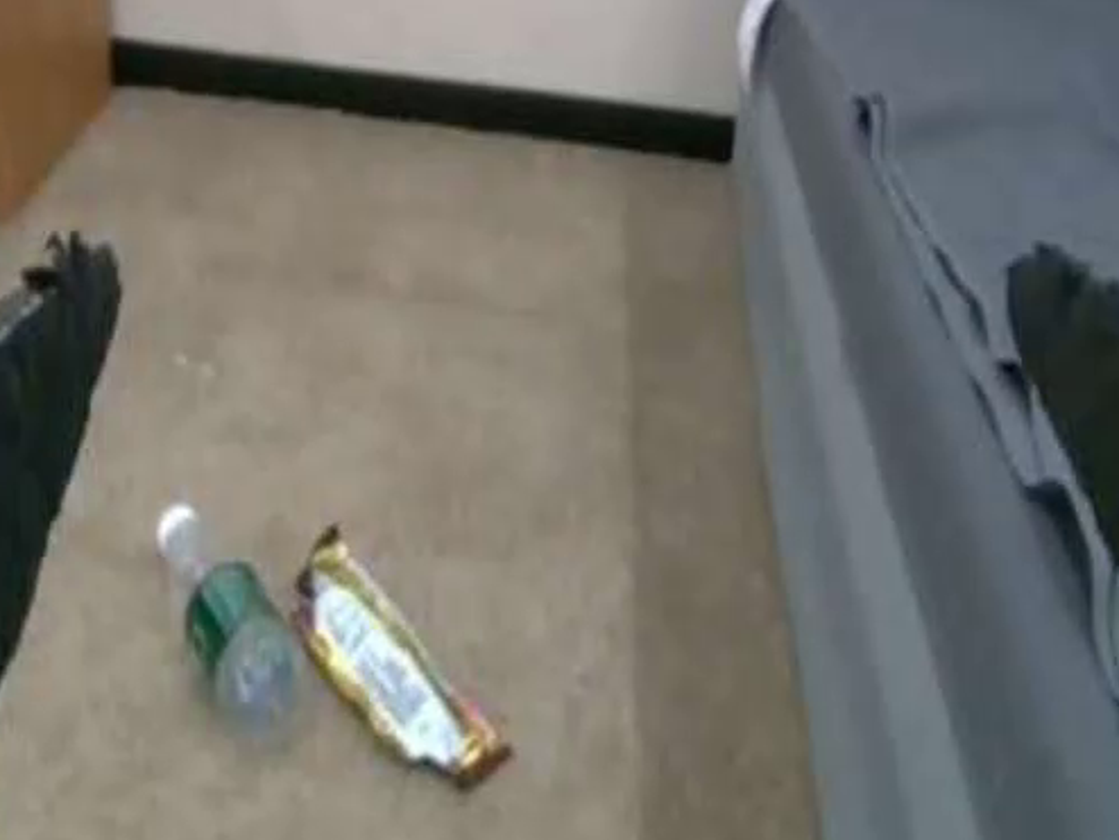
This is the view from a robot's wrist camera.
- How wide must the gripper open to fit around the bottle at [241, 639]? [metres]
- 0.059 metres
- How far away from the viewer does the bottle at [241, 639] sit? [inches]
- 28.8 inches
